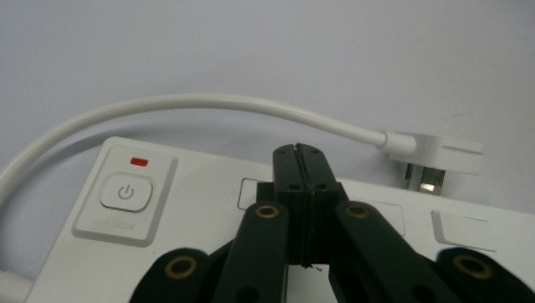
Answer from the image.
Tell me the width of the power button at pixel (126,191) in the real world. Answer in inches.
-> 0.7 inches.
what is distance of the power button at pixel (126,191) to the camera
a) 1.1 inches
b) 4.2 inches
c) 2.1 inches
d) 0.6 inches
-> b)
